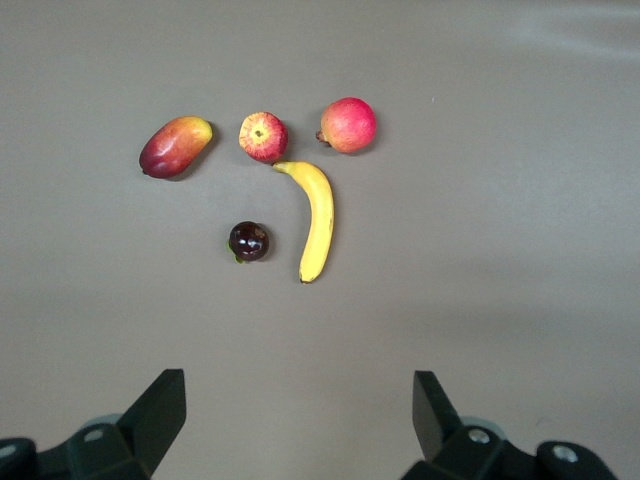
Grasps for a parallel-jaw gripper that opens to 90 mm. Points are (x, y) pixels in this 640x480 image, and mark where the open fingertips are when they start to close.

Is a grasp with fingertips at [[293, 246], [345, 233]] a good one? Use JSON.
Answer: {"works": true}

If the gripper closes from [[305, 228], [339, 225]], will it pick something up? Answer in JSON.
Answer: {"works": true}

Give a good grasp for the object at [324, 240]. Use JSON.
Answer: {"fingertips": [[306, 218], [342, 209]]}

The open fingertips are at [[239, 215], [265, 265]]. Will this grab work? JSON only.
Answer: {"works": true}

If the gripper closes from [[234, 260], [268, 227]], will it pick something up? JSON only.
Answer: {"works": true}

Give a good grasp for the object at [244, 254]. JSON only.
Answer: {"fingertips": [[245, 214], [258, 266]]}

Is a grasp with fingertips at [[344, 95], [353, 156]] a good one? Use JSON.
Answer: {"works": true}

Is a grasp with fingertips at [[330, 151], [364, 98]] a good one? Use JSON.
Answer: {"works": true}

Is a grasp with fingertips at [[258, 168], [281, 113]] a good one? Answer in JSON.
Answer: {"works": true}

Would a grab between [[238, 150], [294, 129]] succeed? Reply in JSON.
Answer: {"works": true}

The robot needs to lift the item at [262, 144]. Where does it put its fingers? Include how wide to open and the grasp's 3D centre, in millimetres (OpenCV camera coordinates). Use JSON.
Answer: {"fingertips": [[247, 162], [286, 117]], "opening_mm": 87, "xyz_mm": [-83, -154, 570]}

